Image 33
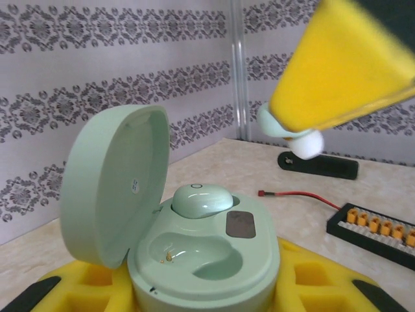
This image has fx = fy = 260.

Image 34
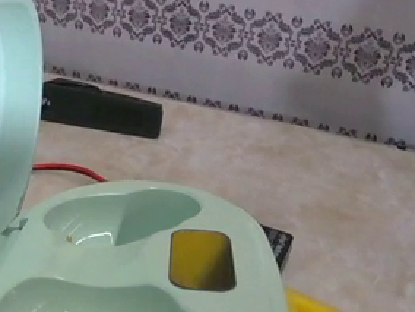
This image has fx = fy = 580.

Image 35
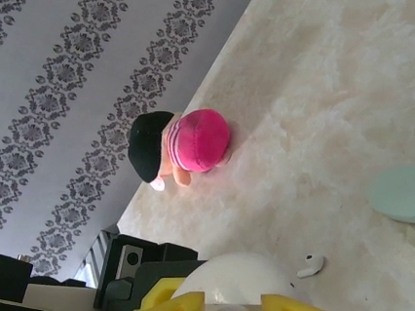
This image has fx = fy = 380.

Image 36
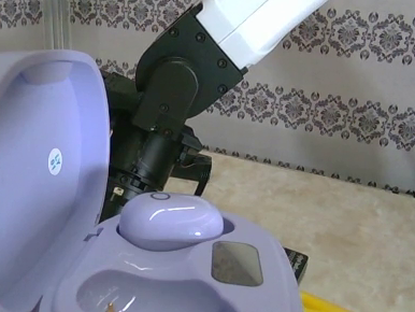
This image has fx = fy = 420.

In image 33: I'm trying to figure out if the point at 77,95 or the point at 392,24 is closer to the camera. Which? The closer one is the point at 392,24.
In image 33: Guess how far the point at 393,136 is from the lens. It's roughly 58.8cm from the lens.
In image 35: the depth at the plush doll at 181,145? Looks like 52.9cm.
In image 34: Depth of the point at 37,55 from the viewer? It's 9.4cm away.
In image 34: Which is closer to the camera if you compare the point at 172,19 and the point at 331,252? The closer one is the point at 331,252.
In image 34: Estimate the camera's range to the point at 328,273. The camera is 47.4cm from the point at 328,273.
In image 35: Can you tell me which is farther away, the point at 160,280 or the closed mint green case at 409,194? The closed mint green case at 409,194 is further away.
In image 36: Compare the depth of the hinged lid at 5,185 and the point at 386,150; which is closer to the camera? I'd say the hinged lid at 5,185.
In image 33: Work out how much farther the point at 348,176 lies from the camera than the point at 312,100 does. About 41.9cm.
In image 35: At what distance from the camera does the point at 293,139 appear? Maybe 44.7cm.
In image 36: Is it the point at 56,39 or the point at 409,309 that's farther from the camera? The more distant is the point at 56,39.
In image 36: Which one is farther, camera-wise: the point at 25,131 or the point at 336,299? The point at 336,299 is deeper.
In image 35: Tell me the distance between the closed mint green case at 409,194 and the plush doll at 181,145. Estimated: 31.6cm.
